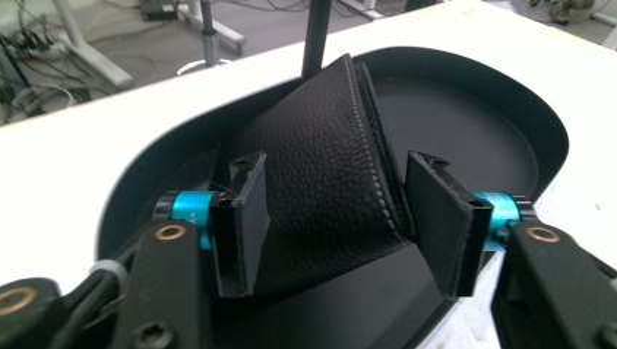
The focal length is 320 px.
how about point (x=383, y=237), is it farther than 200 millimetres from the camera Nope.
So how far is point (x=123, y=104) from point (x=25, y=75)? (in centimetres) ~140.5 centimetres.
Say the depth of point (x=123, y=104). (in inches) ~9.4 inches.
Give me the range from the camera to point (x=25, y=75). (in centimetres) ~121.7 centimetres.
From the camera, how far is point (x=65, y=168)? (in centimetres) ~18.4 centimetres.
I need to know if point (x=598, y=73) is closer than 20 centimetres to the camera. Nope.
